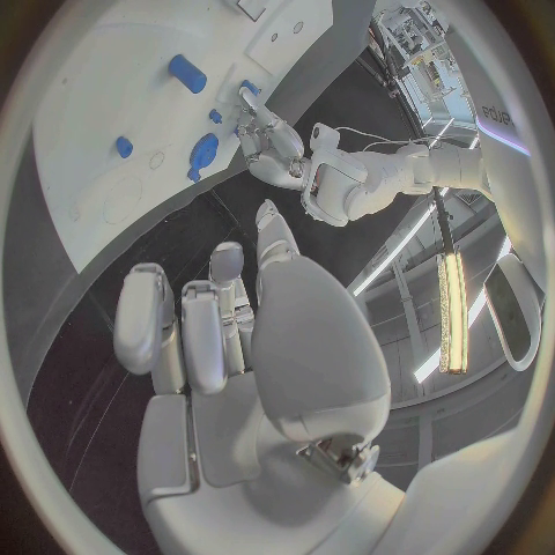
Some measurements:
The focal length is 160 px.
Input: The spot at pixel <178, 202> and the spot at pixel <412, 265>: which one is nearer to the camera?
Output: The spot at pixel <178, 202>.
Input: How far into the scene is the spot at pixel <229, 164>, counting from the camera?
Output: Roughly 0.392 meters.
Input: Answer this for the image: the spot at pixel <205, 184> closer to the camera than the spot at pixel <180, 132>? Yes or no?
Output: No.
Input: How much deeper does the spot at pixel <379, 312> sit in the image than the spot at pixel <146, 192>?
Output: Roughly 2.336 meters.
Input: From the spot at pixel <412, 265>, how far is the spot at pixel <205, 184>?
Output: Roughly 3.708 meters.
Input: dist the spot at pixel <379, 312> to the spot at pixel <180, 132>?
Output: Roughly 3.271 meters.
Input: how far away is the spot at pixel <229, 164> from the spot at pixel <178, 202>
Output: Roughly 0.182 meters.
